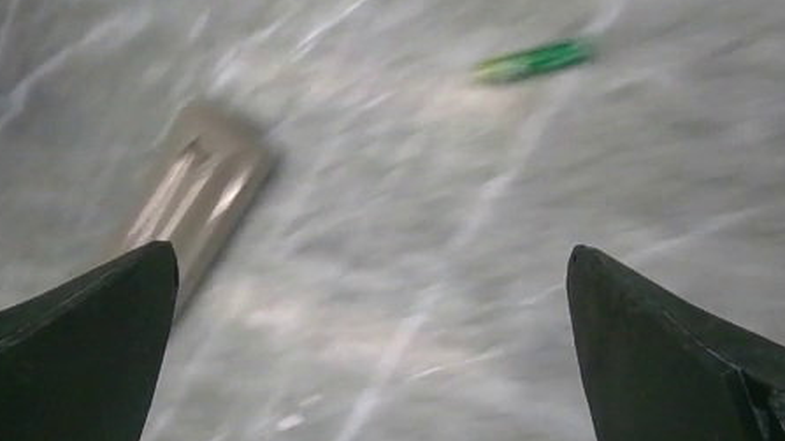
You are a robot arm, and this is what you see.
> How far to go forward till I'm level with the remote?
0.125 metres
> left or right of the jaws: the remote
left
